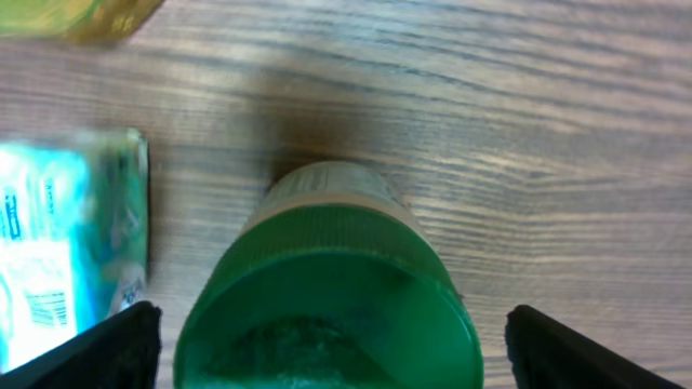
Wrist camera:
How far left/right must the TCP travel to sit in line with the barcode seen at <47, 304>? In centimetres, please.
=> The horizontal offset in the image from the tool tip to the barcode seen at <47, 304> is 8.9 cm to the left.
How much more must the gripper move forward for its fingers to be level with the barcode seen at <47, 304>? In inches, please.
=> The approach depth from the fingertips to the barcode seen at <47, 304> is about 0.3 in.
